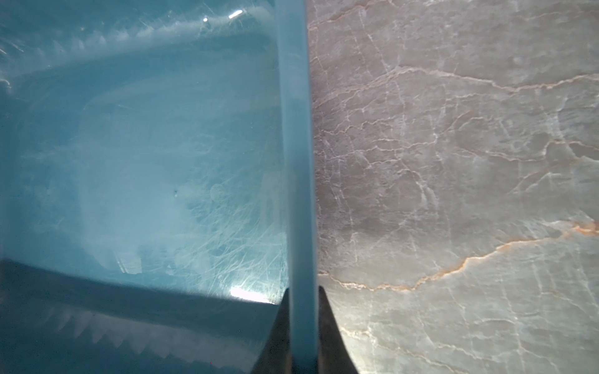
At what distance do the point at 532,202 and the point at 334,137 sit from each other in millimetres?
108

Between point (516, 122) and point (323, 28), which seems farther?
point (323, 28)

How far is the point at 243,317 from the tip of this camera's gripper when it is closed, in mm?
68

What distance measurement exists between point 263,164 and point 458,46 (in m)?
0.130

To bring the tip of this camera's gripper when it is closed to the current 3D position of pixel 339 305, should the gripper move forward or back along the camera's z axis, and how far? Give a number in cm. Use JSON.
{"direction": "forward", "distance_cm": 3.5}

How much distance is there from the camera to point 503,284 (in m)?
0.111

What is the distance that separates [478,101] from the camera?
11.6 cm

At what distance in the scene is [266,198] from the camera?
0.448 feet

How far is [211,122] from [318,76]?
7.7 cm

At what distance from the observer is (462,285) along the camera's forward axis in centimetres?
11.6

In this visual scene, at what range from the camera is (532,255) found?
10.8 cm

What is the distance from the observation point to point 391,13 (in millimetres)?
129

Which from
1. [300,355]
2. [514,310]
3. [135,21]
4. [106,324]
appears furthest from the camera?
[106,324]

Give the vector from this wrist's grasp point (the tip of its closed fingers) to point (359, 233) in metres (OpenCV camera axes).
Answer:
(0.037, -0.022, 0.035)

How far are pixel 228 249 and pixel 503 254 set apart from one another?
0.160m

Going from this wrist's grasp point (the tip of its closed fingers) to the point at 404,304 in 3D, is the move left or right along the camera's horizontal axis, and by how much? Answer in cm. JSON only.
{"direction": "right", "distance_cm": 6.1}

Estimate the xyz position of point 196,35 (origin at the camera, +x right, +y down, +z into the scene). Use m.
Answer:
(-0.069, -0.092, 0.140)

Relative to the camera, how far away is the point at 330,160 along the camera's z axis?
0.135 meters

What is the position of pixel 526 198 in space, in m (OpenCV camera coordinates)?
(0.119, 0.007, 0.110)

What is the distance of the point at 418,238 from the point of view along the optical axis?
12.2 cm

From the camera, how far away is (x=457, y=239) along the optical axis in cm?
11.7

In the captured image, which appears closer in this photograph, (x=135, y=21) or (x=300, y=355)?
(x=300, y=355)

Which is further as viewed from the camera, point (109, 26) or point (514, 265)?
point (109, 26)

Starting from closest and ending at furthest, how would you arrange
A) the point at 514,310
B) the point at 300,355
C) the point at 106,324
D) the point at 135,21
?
the point at 300,355
the point at 514,310
the point at 135,21
the point at 106,324

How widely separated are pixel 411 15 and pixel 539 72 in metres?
0.073

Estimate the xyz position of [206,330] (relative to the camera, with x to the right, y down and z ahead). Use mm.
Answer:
(-66, 97, 148)

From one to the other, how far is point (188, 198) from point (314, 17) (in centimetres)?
14.4
